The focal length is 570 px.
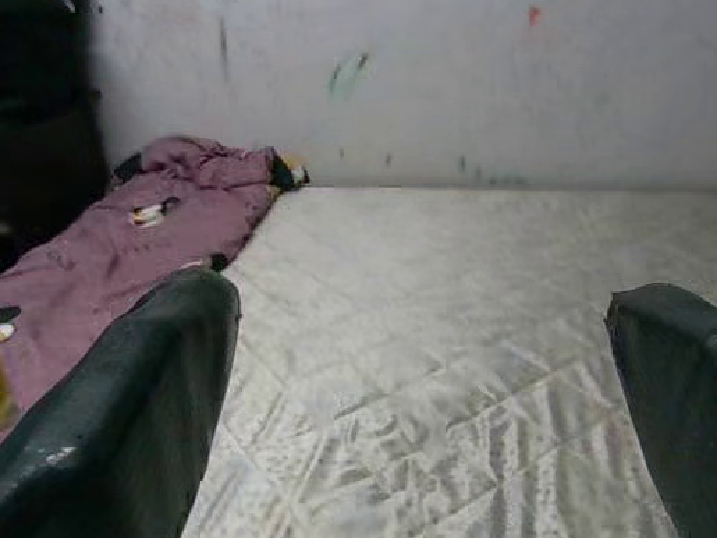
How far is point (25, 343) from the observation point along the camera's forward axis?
2.781 feet

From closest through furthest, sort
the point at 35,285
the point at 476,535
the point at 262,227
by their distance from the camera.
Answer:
the point at 476,535, the point at 35,285, the point at 262,227

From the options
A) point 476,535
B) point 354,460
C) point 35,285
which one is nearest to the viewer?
point 476,535

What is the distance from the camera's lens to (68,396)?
2.45 inches

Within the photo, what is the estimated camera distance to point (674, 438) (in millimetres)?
80

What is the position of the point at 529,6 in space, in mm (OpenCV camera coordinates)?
(370, -565, 1206)

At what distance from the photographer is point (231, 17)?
135.7cm

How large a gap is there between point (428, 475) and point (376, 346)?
0.250 metres

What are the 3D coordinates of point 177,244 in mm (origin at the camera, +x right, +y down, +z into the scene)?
(-350, -47, 1112)

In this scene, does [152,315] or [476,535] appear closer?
[152,315]

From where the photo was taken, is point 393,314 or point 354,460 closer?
point 354,460

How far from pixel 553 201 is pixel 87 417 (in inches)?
51.66

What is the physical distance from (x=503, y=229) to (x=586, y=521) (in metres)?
0.709

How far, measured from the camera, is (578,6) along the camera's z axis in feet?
3.885

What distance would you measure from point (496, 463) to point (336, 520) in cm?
18.0

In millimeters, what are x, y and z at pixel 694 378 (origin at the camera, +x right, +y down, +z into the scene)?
(46, 15, 75)

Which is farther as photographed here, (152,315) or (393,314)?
(393,314)

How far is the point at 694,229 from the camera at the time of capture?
1090mm

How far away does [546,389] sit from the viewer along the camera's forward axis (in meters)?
0.700

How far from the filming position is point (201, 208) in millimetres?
1266

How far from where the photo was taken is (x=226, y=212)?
1236 millimetres

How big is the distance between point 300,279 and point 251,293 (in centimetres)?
8.9
